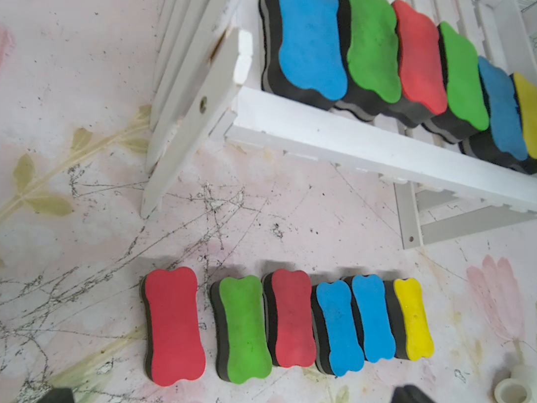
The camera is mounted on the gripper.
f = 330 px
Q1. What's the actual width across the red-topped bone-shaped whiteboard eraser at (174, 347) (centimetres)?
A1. The real width of the red-topped bone-shaped whiteboard eraser at (174, 347) is roughly 3.5 centimetres.

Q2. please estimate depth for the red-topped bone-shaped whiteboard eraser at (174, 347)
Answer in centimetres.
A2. The camera depth at the red-topped bone-shaped whiteboard eraser at (174, 347) is 22.5 centimetres.

